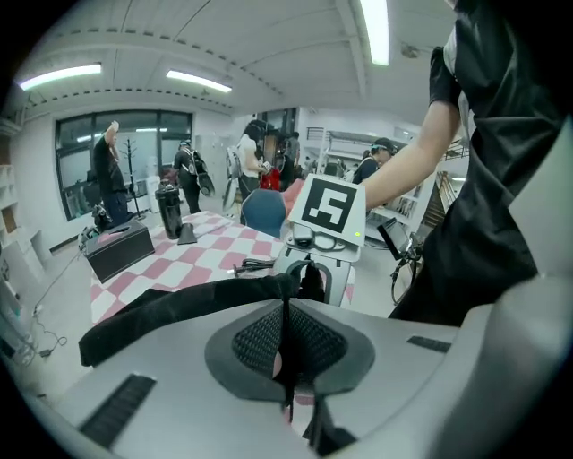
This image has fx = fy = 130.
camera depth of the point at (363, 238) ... 5 inches
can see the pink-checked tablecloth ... 1
